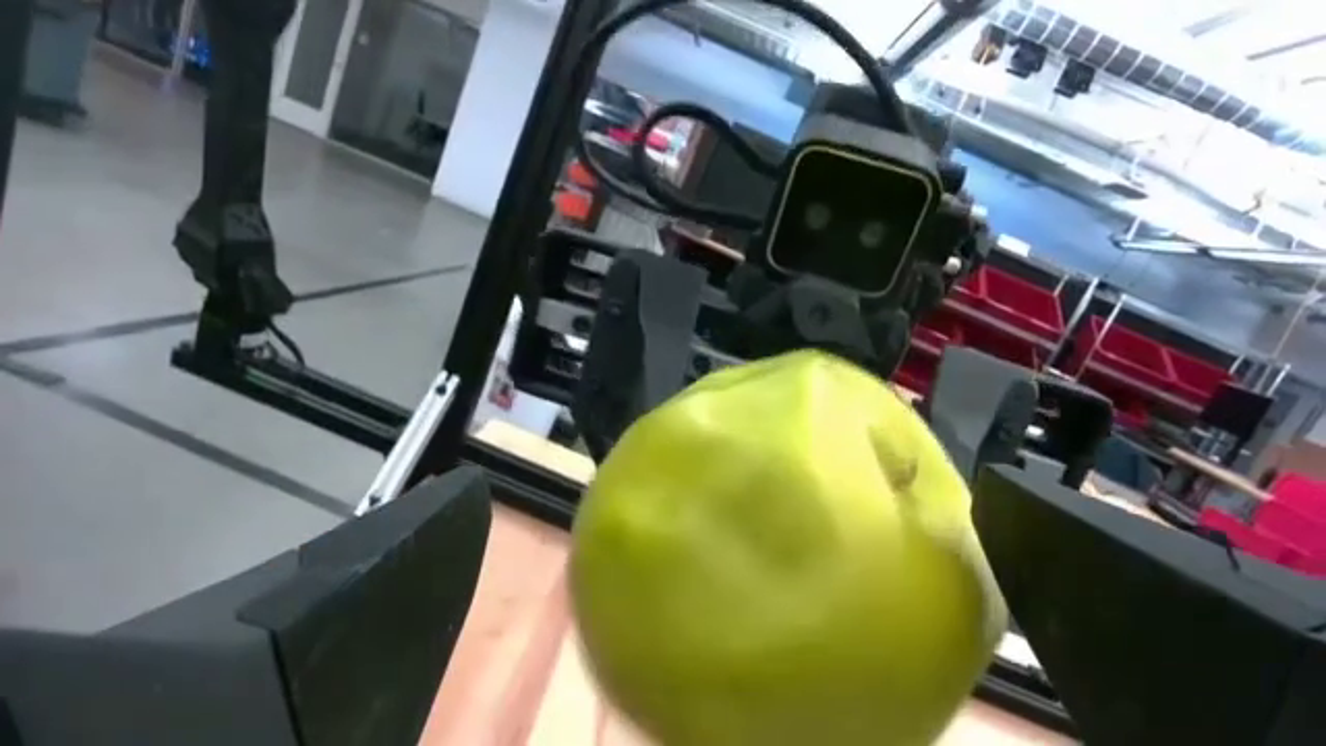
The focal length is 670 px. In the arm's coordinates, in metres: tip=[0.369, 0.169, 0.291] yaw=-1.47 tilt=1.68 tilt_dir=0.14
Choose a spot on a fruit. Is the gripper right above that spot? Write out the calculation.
Fruit: at (777, 550)
Where the gripper would land: (729, 491)
Error right in the picture ≈ 0.006 m
Error up in the picture ≈ -0.016 m
Picture right, in the arm's axes = (cos(yaw), sin(yaw)) = (cos(-1.47), sin(-1.47)) = (0.101, -0.995)
Picture up, in the arm's axes = (-sin(yaw), cos(yaw)) = (0.995, 0.101)
Move = error right × picture right + error up × picture up = 0.006 × (0.101, -0.995) + (-0.016) × (0.995, 0.101) = (-0.015, -0.008) m
New position = tip + move = (0.369, 0.169) + (-0.015, -0.008) = (0.354, 0.161) m
Length of the move = √((-0.015)² + (-0.008)²) = 0.017 m
Lined up (within 0.02 m)? 0.017 < 0.02, so yes
